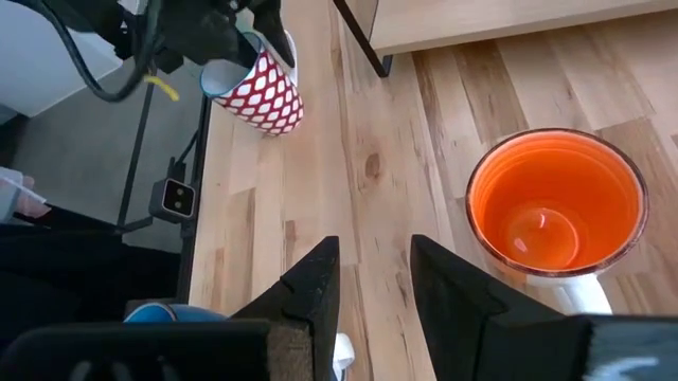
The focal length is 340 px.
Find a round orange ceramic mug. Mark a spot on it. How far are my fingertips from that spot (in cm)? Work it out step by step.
Where the fingertips would meet: at (379, 250), depth ≈ 10.9 cm
Round orange ceramic mug: at (556, 206), depth ≈ 25.3 cm
Forward = object depth - fingertip depth = 25.3 - 10.9 = 14.4 cm
Right of the fingertips ≈ 14.6 cm
Down from the fingertips ≈ -0.7 cm
Distance = √(forward² + right² + down²) = √(14.4² + 14.6² + (-0.7)²) = 20.5 cm
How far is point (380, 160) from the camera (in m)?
0.368
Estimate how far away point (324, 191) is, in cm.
38.5
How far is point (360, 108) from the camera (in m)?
0.407
